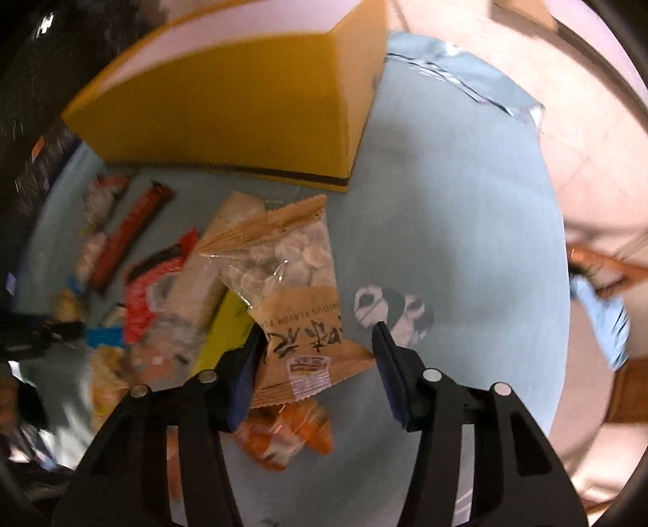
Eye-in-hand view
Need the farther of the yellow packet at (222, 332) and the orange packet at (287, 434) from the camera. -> yellow packet
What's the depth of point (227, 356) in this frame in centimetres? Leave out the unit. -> 8.5
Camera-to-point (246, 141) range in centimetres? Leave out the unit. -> 13.9
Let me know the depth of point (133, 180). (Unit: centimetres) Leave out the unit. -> 21.2
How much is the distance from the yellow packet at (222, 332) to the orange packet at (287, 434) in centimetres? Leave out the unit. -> 6.5
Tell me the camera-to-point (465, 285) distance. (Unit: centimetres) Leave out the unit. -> 13.9
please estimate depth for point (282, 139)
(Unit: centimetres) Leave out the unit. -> 13.1
